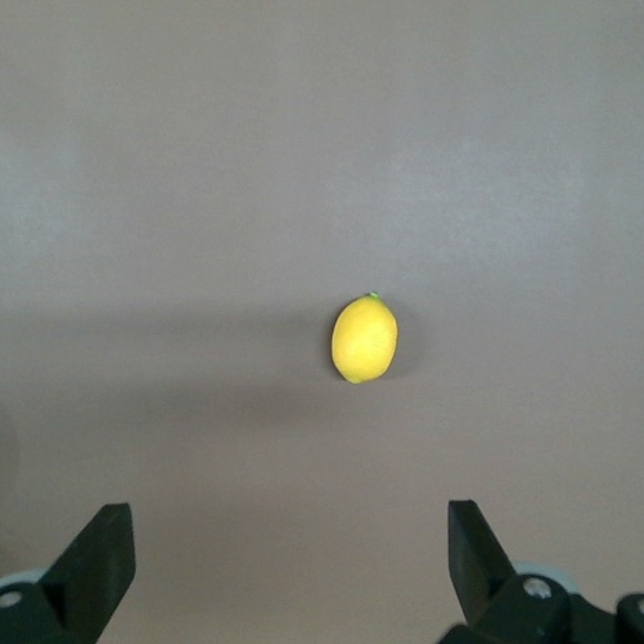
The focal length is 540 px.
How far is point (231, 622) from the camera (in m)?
0.618
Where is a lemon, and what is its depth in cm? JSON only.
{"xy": [366, 331], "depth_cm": 51.7}
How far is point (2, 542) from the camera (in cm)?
63.2
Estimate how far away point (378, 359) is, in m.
0.521
